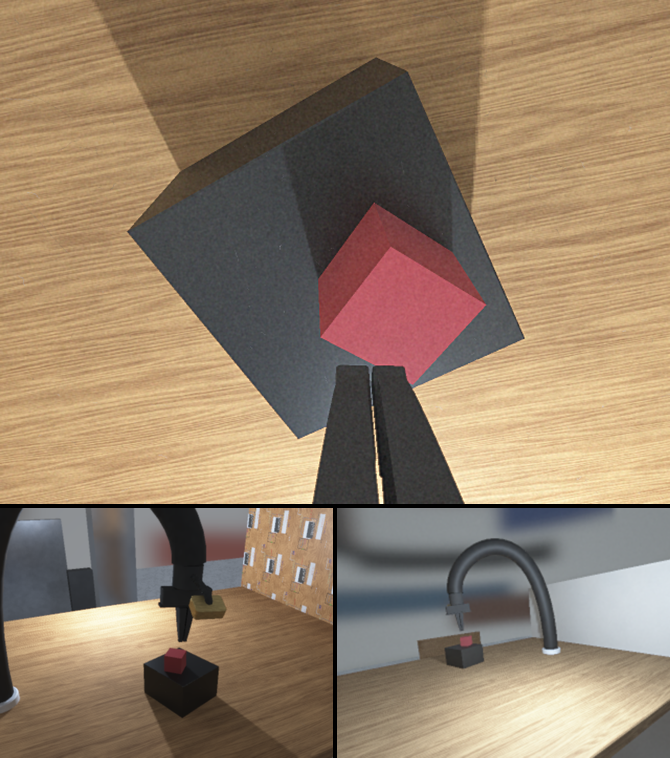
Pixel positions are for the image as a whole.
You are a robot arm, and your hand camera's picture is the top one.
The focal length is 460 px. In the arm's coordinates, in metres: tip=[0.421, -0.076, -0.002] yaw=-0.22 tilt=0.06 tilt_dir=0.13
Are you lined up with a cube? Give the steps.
Cube: pixel (394, 295)
Spot straight below the gripper: (359, 318)
Error right in the picture ≈ 0.011 m
Error up in the picture ≈ 0.009 m
Picture right, in the arm's axes = (cos(yaw), sin(yaw)) = (cos(-0.22), sin(-0.22)) = (0.976, -0.218)
Picture up, in the arm's axes = (-sin(yaw), cos(yaw)) = (0.218, 0.976)
Move = error right × picture right + error up × picture up = 0.011 × (0.976, -0.218) + 0.009 × (0.218, 0.976) = (0.013, 0.006) m
Target = tip + move = (0.421, -0.076) + (0.013, 0.006) = (0.434, -0.070) m
Distance to move = √(0.013² + 0.006²) = 0.014 m
Lined up (within 0.02 m)? 0.014 < 0.02, so yes
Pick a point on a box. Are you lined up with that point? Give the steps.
Box: pixel (296, 219)
Spot straight below the gripper: (359, 318)
Error right in the picture ≈ -0.021 m
Error up in the picture ≈ 0.020 m
Picture right, in the arm's axes = (cos(yaw), sin(yaw)) = (cos(-0.22), sin(-0.22)) = (0.976, -0.218)
Picture up, in the arm's axes = (-sin(yaw), cos(yaw)) = (0.218, 0.976)
Move = error right × picture right + error up × picture up = -0.021 × (0.976, -0.218) + 0.020 × (0.218, 0.976) = (-0.016, 0.024) m
Target = tip + move = (0.421, -0.076) + (-0.016, 0.024) = (0.405, -0.052) m
Distance to move = √((-0.016)² + 0.024²) = 0.029 m
Lined up (within 0.02 m)? 0.029 ≥ 0.02, so no
